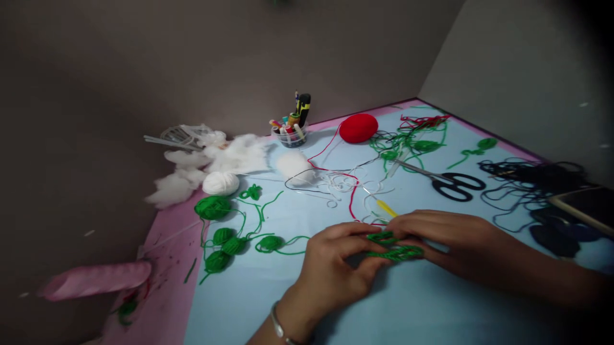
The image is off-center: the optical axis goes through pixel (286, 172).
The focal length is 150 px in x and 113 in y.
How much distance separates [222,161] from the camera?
0.394 meters

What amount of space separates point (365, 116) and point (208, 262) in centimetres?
48.4

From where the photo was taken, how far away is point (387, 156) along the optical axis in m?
0.317

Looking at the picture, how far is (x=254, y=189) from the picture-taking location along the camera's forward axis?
0.344 metres

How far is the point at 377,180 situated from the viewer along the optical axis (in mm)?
294

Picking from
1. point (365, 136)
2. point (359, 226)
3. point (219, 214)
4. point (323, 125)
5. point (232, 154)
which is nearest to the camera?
point (359, 226)

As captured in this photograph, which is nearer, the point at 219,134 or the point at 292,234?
the point at 292,234

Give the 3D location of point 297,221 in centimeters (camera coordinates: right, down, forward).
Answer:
(2.0, 12.4, 28.6)

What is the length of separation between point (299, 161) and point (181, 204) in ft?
1.140

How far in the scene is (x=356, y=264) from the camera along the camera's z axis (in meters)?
0.170

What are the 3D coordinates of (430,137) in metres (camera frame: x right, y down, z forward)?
(0.320, -0.106, 0.338)

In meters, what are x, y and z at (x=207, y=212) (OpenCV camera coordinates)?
(-0.154, 0.101, 0.291)

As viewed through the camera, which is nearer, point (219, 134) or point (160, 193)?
point (160, 193)

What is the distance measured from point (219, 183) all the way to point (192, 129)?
22.7 centimetres

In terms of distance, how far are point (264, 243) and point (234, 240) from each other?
5.6cm

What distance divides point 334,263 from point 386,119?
0.461m

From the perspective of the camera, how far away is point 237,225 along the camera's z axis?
1.020 ft

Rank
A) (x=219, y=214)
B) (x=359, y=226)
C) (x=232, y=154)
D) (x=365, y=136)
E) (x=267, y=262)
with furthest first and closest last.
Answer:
1. (x=232, y=154)
2. (x=365, y=136)
3. (x=219, y=214)
4. (x=267, y=262)
5. (x=359, y=226)

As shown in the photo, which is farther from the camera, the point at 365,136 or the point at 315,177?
the point at 365,136

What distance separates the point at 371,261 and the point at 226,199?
31.0 cm

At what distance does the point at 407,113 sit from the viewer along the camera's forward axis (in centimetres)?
39.8

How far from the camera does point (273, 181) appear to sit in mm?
368

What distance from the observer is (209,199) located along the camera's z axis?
1.017 feet
